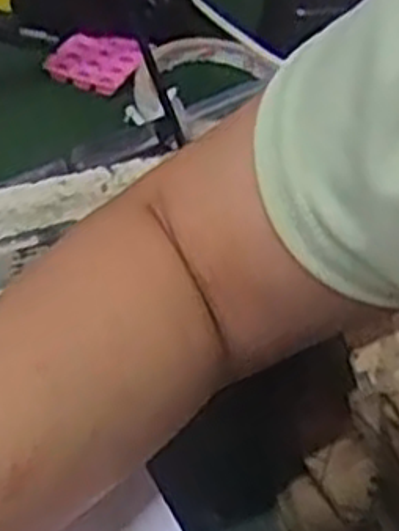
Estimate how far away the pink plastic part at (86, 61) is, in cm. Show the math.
Edges: (51, 52), (133, 75)
Physical size ~ 5.3 cm
Size in pixels = sqrt((133 - 51)**2 + (75 - 52)**2) = 85 px
Focal length ~ 980 px
Distance from the camera = focal length * physical size / size in pixels = 980 * 5.3 / 85 = 61.1 cm
